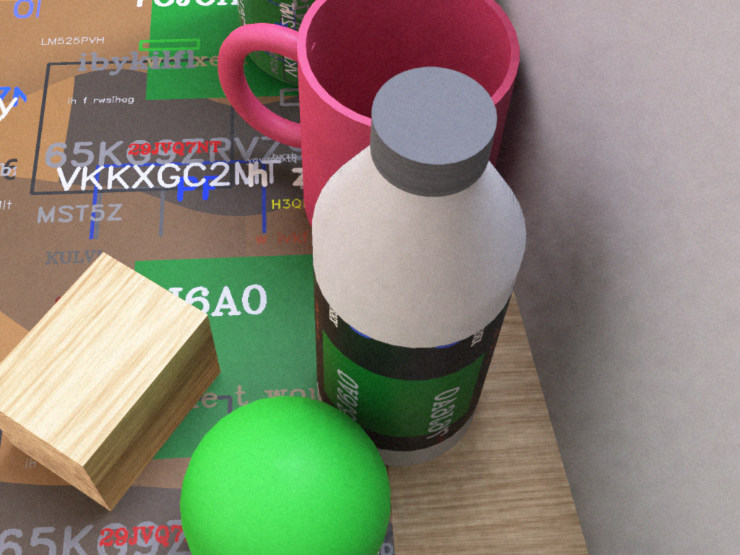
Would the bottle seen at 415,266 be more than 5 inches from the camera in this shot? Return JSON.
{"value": true}

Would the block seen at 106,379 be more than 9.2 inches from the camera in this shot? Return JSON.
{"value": true}

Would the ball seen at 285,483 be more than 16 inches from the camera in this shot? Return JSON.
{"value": false}

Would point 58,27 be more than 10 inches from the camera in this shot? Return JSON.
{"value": true}

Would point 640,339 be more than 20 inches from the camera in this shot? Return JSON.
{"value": false}

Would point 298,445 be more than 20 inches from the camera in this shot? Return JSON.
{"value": false}

